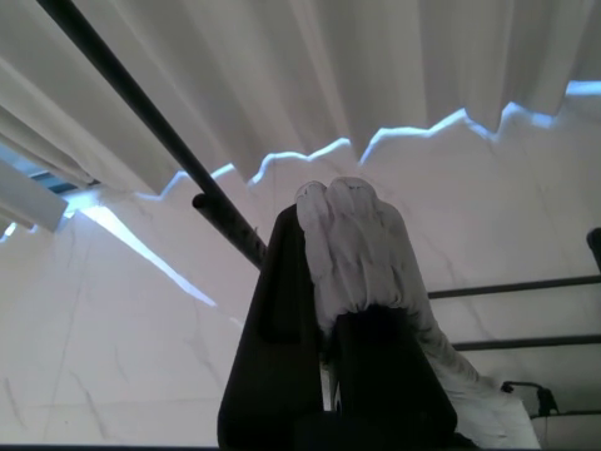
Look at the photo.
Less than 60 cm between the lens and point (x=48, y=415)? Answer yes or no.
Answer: No
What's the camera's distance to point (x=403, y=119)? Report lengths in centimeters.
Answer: In this image, the depth of point (x=403, y=119) is roughly 138.0 cm.
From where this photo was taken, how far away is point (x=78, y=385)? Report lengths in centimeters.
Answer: The estimated depth of point (x=78, y=385) from the camera is 134.4 cm.
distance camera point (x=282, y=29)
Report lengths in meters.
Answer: The distance between the lens and point (x=282, y=29) is 1.063 m.
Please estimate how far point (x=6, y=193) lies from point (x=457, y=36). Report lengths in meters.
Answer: The actual distance between point (x=6, y=193) and point (x=457, y=36) is close to 1.669 m.
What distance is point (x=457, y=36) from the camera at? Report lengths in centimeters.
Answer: Point (x=457, y=36) sits 110.3 cm from the camera.
